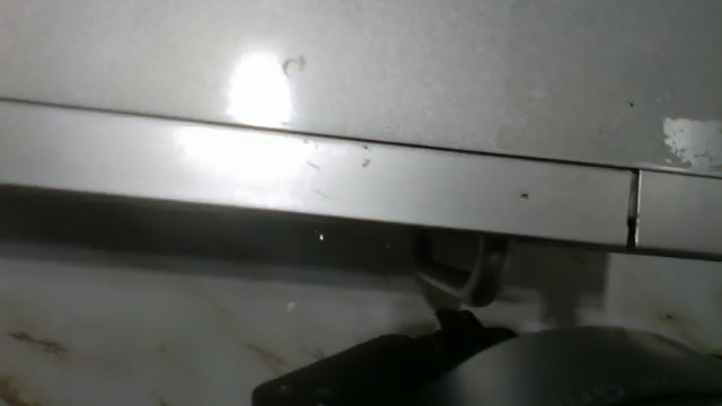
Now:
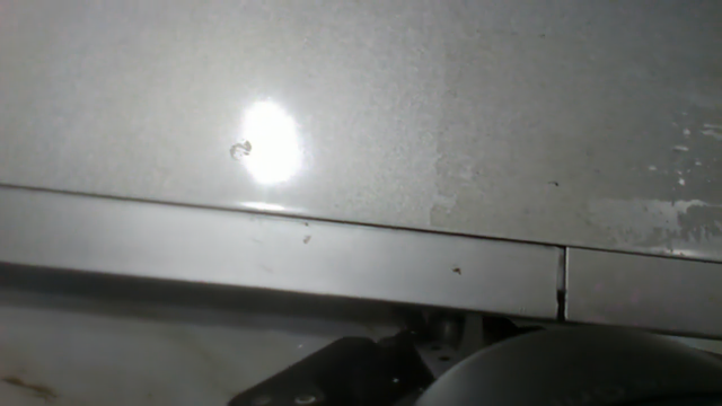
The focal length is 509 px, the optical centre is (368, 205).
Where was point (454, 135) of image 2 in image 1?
[523, 51]
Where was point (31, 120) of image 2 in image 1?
[59, 29]
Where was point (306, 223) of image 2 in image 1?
[365, 146]
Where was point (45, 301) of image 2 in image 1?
[48, 255]
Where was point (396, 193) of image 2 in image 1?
[461, 113]
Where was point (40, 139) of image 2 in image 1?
[70, 51]
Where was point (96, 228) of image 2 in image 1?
[137, 150]
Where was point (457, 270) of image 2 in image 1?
[525, 195]
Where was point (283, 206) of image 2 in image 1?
[341, 128]
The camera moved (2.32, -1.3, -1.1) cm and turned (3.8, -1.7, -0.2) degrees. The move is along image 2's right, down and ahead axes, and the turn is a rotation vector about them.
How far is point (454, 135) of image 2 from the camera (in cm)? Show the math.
Same point in image 1: (523, 51)
Lens distortion: small
Corrected for the turn = (523, 51) rotated by (-3.8, 1.7, 0.2) degrees = (537, 86)
Shift in x = 537 − 454 = 83 px
Pixels from centre = 537 − 368 = 169 px
Depth = (focal length × move right − pixels from centre × move ahead) / shift = (509 × 2.32 − 169 × (-1.1)) / 83 = (1180.88 − (-185.9)) / 83 = 1366.78 / 83 = 16.5 cm
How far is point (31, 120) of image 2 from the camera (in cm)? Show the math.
Same point in image 1: (59, 29)
Lens distortion: small
Corrected for the turn = (59, 29) rotated by (-3.8, 1.7, 0.2) degrees = (86, 68)
Shift in x = 86 − 31 = 55 px
Pixels from centre = 86 − 368 = -282 px
Depth = (focal length × move right − pixels from centre × move ahead) / shift = (509 × 2.32 − (-282) × (-1.1)) / 55 = (1180.88 − 310.2) / 55 = 870.68 / 55 = 15.8 cm
